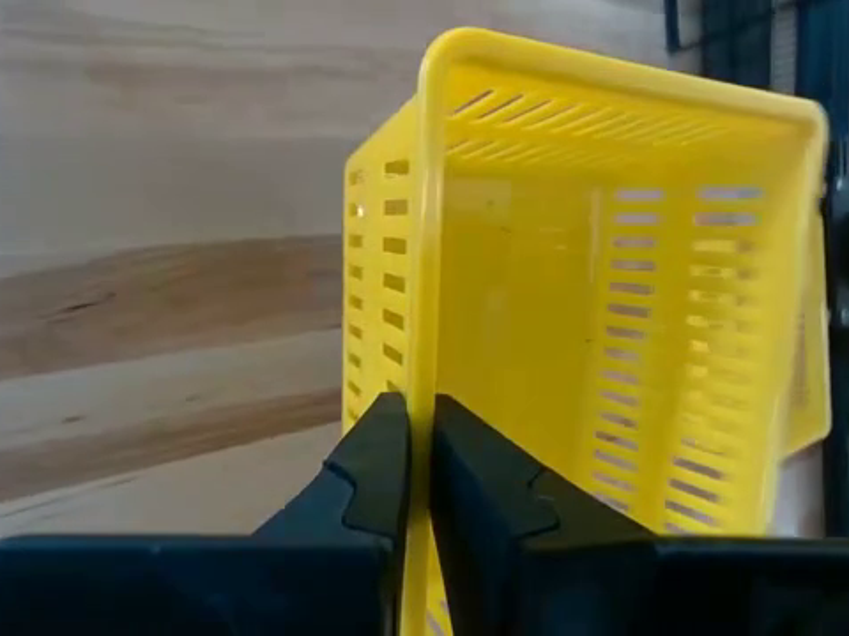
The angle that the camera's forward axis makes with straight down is 33°.
